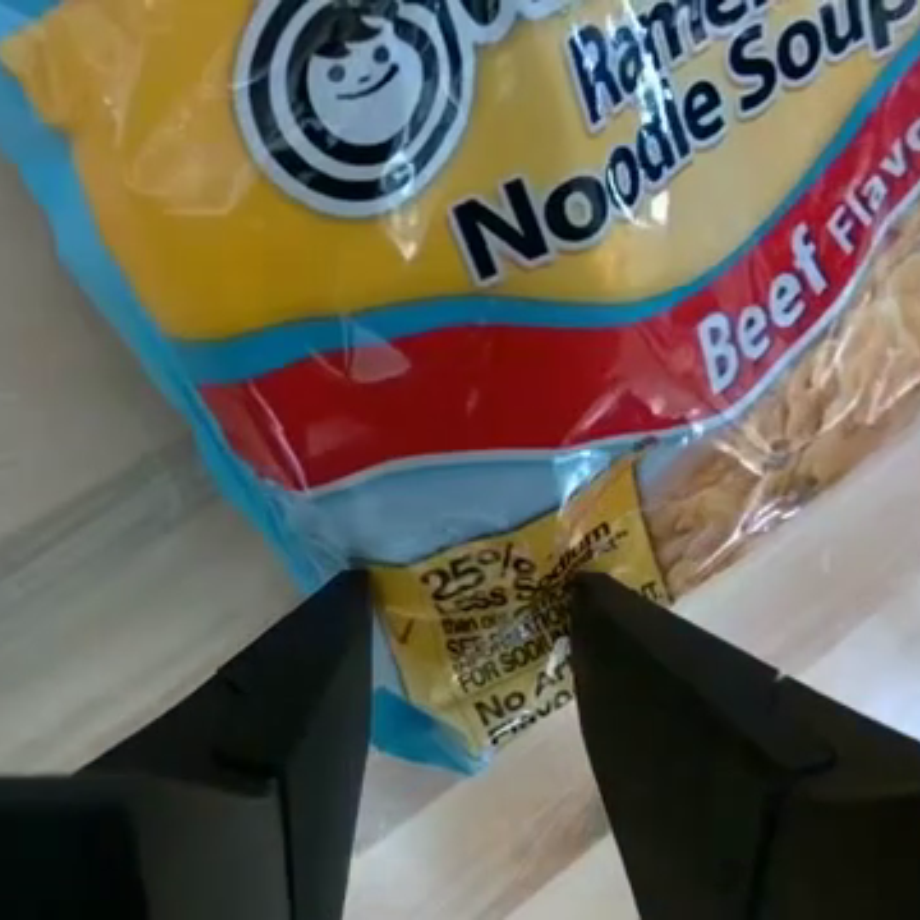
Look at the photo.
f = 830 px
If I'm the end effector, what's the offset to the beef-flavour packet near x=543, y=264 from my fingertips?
I'd say 5 millimeters right, 46 millimeters up and 9 millimeters back.
